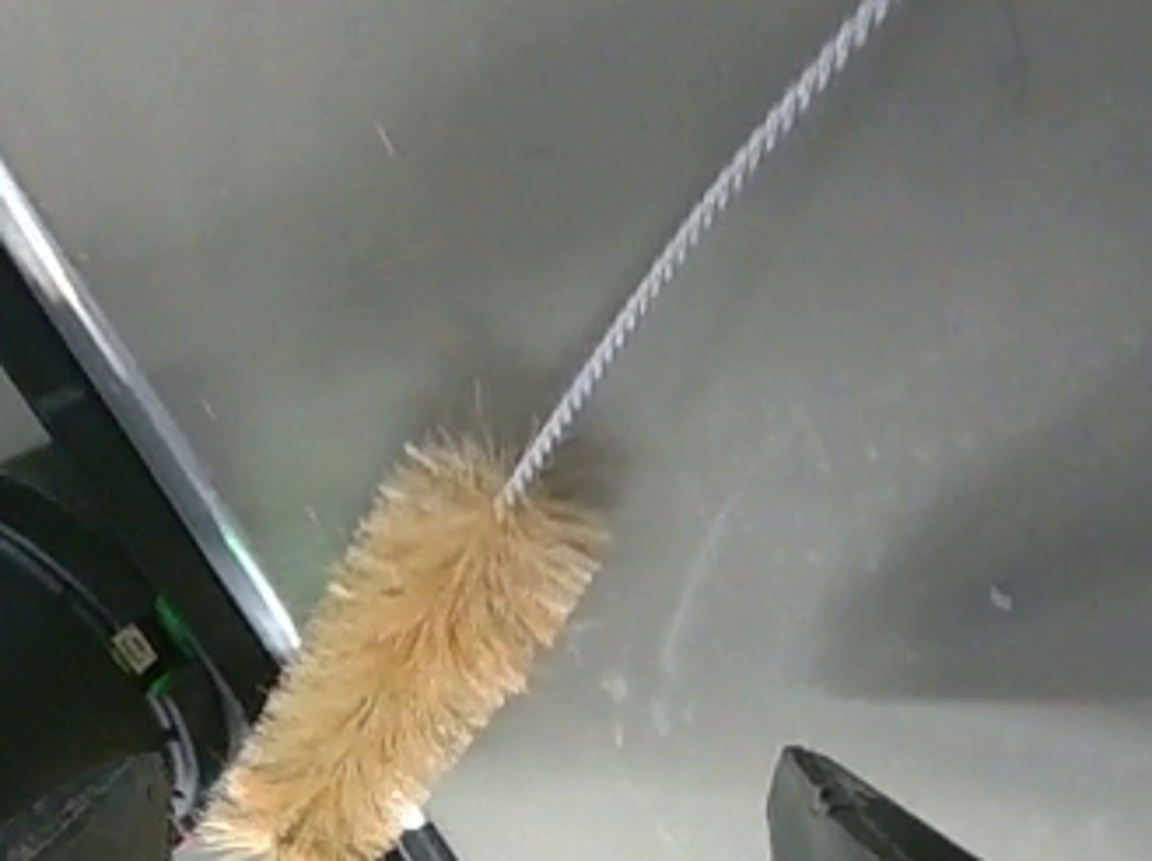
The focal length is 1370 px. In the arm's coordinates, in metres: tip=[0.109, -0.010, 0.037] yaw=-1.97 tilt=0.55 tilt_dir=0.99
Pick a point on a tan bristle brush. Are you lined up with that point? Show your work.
Tan bristle brush: at (467, 568)
Going straight down, the gripper lands at: (541, 663)
Offset right in the picture ≈ -0.012 m
Offset up in the picture ≈ 0.009 m
Picture right, in the arm's axes = (cos(yaw), sin(yaw)) = (cos(-1.97), sin(-1.97)) = (-0.389, -0.921)
Picture up, in the arm's axes = (-sin(yaw), cos(yaw)) = (0.921, -0.389)
Move = offset right × picture right + offset up × picture up = -0.012 × (-0.389, -0.921) + 0.009 × (0.921, -0.389) = (0.013, 0.008) m
New position = tip + move = (0.109, -0.010) + (0.013, 0.008) = (0.122, -0.002) m
Length of the move = √(0.013² + 0.008²) = 0.015 m
Lined up (within 0.02 m)? 0.015 < 0.02, so yes
